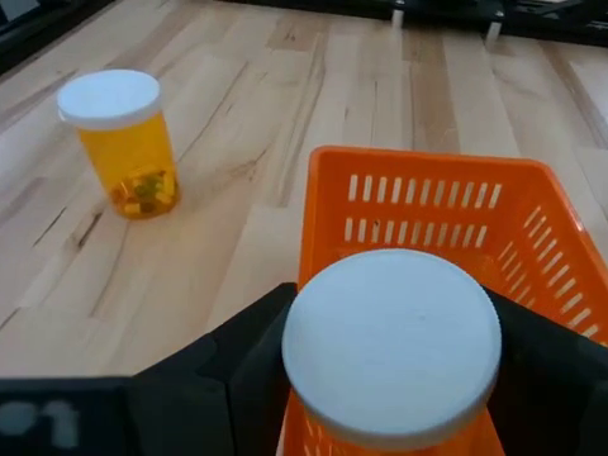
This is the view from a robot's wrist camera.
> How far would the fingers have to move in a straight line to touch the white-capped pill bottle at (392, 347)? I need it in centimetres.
Roughly 2.9 cm
